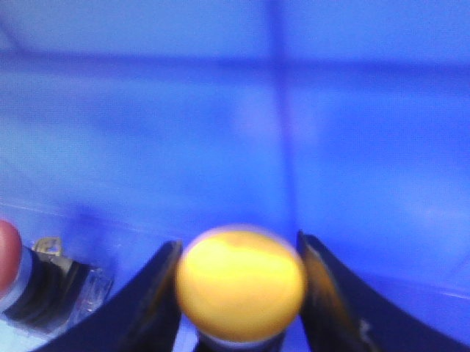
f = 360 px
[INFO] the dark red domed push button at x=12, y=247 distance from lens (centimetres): 12.6
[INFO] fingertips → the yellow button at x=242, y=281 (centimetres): 2.9
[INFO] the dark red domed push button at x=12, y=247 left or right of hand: left
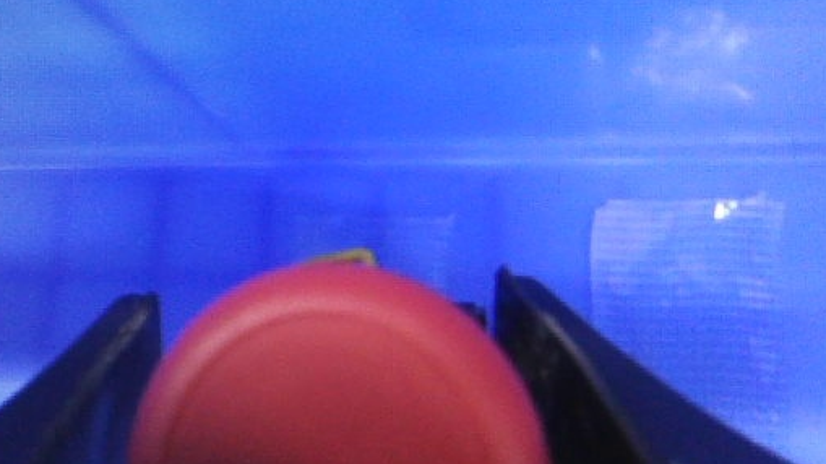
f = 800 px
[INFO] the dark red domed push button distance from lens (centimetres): 7.3
